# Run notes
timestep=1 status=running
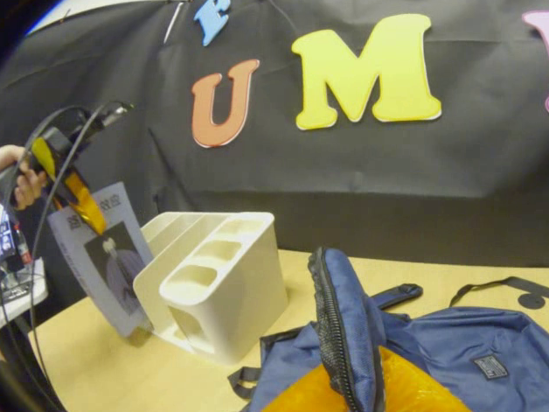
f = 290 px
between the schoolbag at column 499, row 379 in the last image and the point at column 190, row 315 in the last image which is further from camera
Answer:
Probably the point at column 190, row 315 in the last image.
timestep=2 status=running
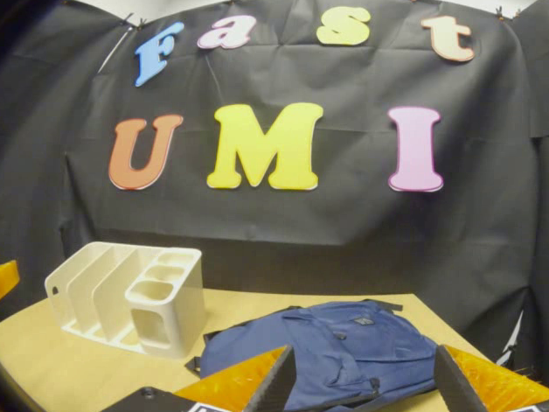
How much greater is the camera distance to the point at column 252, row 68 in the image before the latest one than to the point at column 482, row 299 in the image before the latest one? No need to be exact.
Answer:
16 inches behind.
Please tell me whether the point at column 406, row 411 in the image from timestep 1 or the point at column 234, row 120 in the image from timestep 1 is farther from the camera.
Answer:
The point at column 234, row 120 in the image from timestep 1 is farther.
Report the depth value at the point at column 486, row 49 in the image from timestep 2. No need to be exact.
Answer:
It's 25 inches away.
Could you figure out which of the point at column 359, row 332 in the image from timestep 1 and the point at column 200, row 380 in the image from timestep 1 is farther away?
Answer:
The more distant is the point at column 200, row 380 in the image from timestep 1.
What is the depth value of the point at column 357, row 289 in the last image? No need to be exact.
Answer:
Looks like 32 inches.
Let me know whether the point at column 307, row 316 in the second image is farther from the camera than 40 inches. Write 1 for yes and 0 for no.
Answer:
0
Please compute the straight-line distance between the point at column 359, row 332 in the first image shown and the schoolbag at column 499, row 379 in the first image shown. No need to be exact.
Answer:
Looks like 11 inches.
